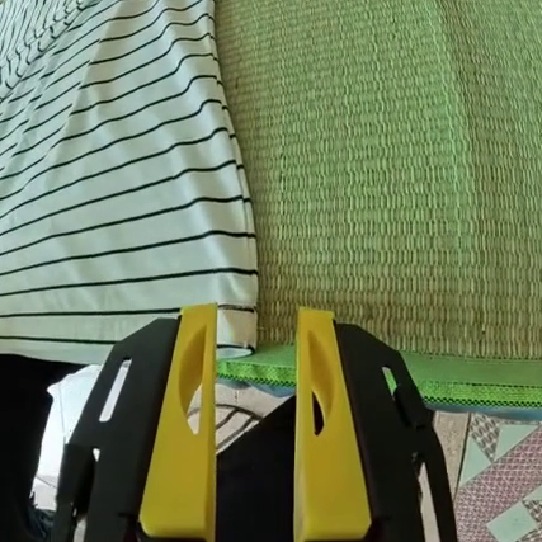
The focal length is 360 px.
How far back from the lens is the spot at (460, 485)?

26.1 inches

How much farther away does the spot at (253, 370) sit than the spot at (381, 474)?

6.3 inches

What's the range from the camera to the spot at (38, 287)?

13.0 inches

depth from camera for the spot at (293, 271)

8.8 inches

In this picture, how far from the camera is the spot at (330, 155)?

8.8 inches

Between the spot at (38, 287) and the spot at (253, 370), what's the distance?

10.3 inches

